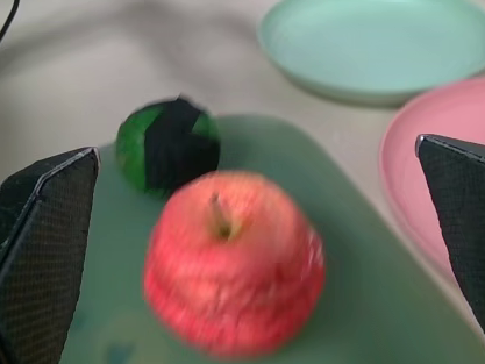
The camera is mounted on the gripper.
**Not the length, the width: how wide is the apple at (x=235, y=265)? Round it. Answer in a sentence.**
To grasp the apple at (x=235, y=265), the gripper must open about 7cm.

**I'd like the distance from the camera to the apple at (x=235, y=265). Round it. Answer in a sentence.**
The camera is separated from the apple at (x=235, y=265) by 18cm.

